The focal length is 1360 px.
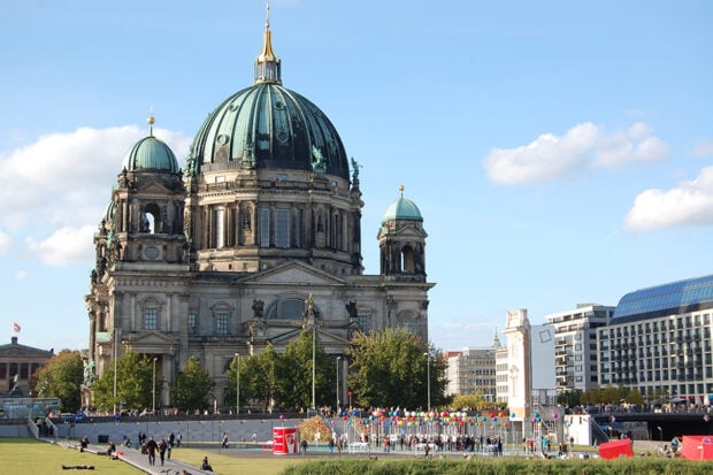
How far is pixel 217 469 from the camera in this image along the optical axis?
72000mm

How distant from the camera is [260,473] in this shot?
69250 millimetres

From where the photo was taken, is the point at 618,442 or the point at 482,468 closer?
the point at 482,468

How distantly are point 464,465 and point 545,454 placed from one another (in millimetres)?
11309

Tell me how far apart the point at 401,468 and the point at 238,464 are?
16.8 metres

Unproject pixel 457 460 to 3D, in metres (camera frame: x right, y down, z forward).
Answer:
(4.82, 10.69, 65.06)

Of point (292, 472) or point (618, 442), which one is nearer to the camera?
point (292, 472)

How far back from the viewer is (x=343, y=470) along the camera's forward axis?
62.8m

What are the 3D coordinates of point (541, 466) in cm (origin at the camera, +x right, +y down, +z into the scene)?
(865, 1073, 6366)

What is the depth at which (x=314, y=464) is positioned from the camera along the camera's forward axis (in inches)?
2498

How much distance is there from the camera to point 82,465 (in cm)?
7125

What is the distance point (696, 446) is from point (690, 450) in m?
0.46

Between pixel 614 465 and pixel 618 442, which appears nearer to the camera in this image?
pixel 614 465

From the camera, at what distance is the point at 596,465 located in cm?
6334

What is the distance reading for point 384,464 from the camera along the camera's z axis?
64188mm

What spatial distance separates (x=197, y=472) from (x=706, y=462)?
24640 millimetres

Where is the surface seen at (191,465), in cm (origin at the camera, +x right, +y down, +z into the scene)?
(-917, 1265, 7544)

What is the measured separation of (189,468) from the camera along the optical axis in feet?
232

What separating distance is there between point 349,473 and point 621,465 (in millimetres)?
12648

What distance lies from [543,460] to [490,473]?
3.53 m

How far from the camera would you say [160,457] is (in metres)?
77.1
